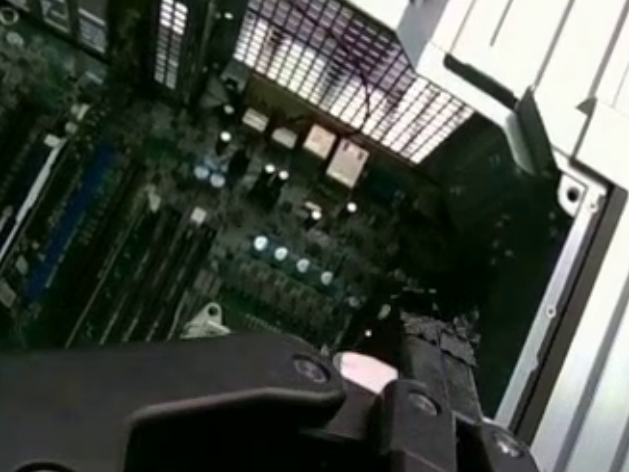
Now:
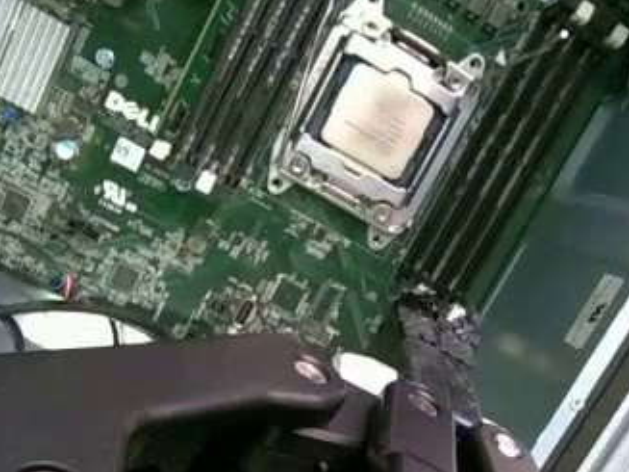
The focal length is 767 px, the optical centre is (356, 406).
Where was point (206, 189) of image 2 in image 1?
out of view
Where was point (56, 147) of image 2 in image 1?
out of view
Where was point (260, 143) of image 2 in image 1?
hidden
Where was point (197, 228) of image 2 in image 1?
out of view
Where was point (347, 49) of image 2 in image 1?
hidden
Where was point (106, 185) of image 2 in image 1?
out of view
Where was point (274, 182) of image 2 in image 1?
hidden
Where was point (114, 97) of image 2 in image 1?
out of view
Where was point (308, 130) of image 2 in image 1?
hidden
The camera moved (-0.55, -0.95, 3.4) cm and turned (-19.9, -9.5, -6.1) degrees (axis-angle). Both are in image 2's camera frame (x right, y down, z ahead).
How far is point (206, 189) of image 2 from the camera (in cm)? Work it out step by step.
Match in image 1: out of view, so can't triangulate
Estimated depth: about 34.5 cm
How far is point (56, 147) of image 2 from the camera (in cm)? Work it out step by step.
Match in image 1: out of view, so can't triangulate
Estimated depth: about 34.3 cm
